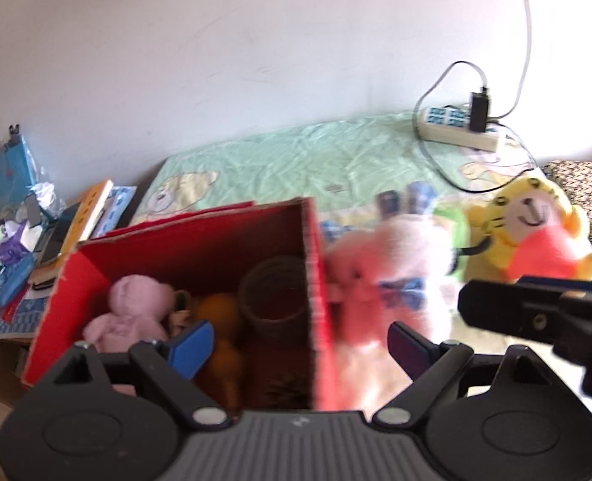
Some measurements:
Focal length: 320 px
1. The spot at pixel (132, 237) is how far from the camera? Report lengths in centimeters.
30.4cm
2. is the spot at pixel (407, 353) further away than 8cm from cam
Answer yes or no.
Yes
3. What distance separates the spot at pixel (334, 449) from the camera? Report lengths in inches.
1.9in
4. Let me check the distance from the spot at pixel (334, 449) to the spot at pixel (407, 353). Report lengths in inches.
3.0in
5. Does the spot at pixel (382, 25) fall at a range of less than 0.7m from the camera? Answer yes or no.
Yes
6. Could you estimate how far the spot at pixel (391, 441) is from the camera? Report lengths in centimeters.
5.0cm
